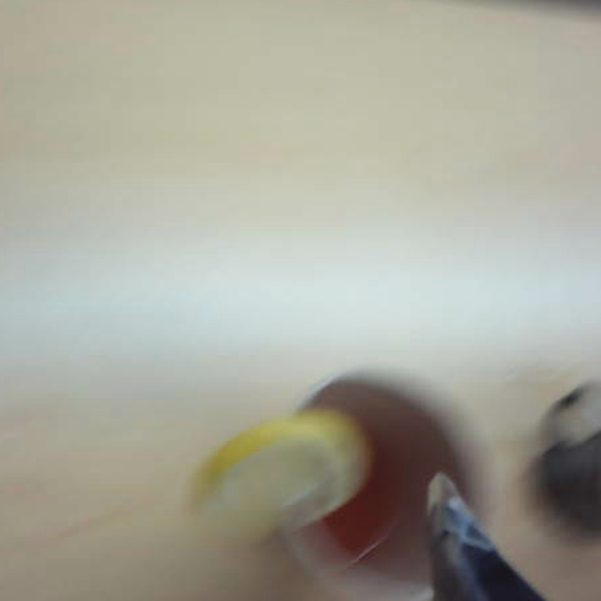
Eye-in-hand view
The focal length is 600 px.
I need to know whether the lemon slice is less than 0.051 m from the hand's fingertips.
nope

